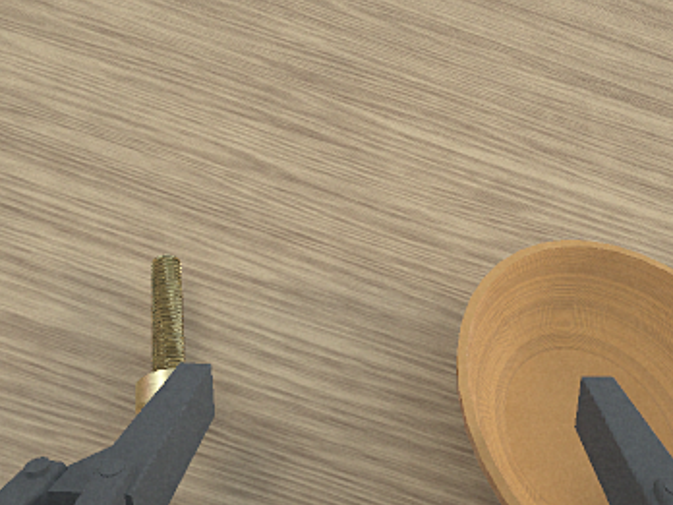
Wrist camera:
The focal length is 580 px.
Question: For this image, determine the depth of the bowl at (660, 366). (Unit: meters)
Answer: 0.217 meters.

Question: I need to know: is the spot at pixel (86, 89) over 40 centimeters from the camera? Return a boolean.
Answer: false

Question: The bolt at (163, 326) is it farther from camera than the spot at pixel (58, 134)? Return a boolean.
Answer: false

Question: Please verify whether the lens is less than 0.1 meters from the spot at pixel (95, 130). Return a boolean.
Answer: false

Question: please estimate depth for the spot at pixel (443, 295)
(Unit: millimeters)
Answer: I'd say 234 millimeters.

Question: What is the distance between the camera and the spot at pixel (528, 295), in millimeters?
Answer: The camera is 216 millimeters from the spot at pixel (528, 295).

